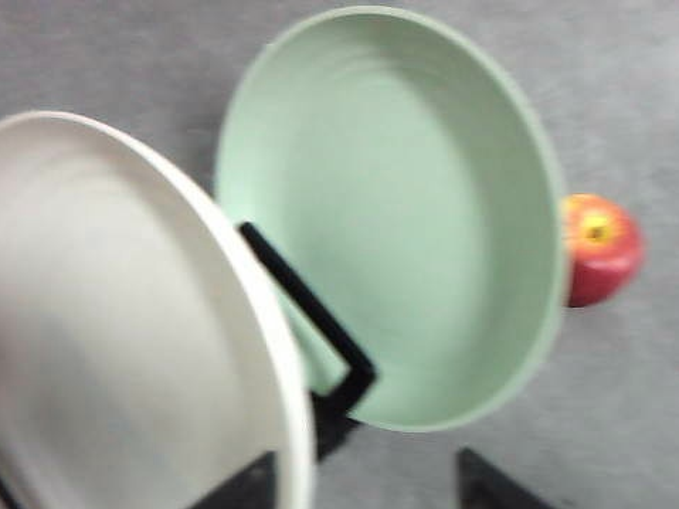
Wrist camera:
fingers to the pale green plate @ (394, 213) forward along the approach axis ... 20.5 cm
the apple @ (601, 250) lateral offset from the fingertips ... 15.5 cm right
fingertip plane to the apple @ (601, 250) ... 30.6 cm
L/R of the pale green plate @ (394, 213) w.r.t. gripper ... right
